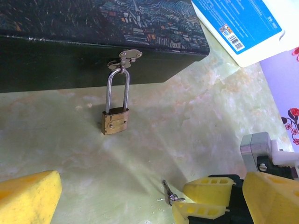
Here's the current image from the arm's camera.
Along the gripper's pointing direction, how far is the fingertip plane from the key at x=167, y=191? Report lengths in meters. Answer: 0.084 m
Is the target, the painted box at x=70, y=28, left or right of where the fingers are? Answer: left
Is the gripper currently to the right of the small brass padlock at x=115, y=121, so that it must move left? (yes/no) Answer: yes
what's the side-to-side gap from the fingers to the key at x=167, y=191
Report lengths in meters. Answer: right: 0.020 m
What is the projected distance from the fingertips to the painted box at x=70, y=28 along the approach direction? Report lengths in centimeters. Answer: 6.7 cm
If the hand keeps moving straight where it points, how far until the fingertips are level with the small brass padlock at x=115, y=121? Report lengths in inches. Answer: 3.8 in
